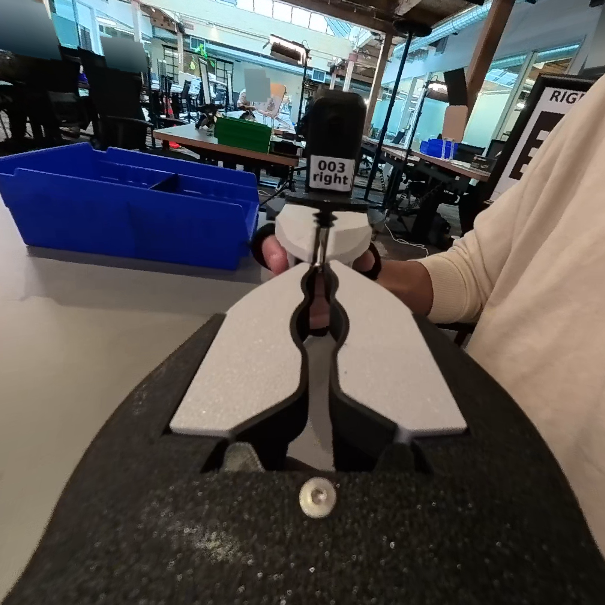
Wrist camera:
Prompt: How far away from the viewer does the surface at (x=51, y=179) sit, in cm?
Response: 35.9 cm

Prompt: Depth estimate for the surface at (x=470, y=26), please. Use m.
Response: 4.455 m

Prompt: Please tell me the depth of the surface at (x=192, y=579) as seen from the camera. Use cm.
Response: 4.4 cm

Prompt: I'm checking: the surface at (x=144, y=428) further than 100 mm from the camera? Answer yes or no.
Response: no

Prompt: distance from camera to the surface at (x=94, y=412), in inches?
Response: 9.4 in

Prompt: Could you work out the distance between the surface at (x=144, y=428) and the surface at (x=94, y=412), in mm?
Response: 215 mm

